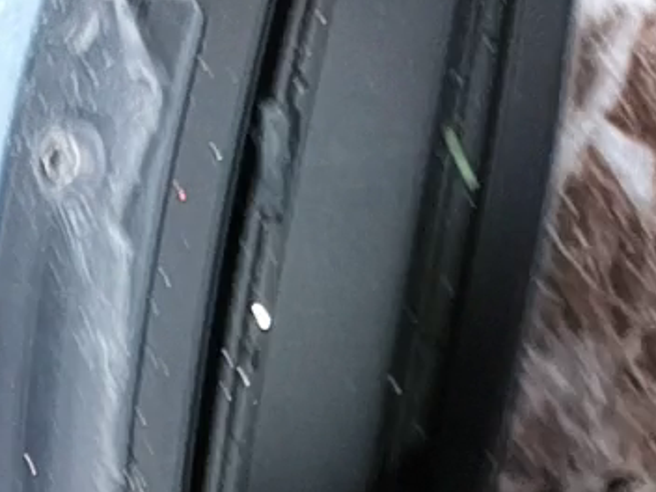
- please estimate depth for the spot at pixel x=334, y=114
(in centimetres) No need to be exact.
= 10
- please estimate depth for the spot at pixel x=107, y=450
(in centimetres) No need to be exact.
= 9
- please estimate depth for the spot at pixel x=593, y=386
(in centimetres) No need to be exact.
= 9
- please estimate depth for the spot at pixel x=621, y=56
(in centimetres) No need to be exact.
= 9
- please estimate depth for the spot at pixel x=574, y=41
(in centimetres) No need to be exact.
= 9
